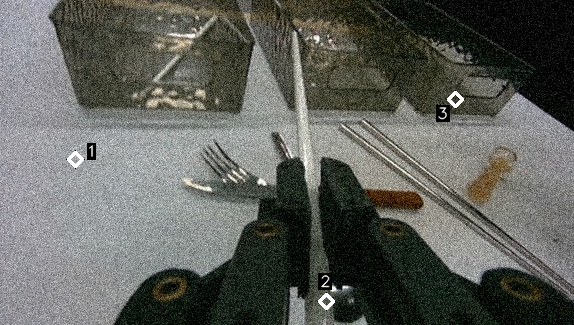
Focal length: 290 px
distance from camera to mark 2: 7.5 cm
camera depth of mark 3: 38.8 cm
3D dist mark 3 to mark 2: 39.7 cm
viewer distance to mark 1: 22.3 cm
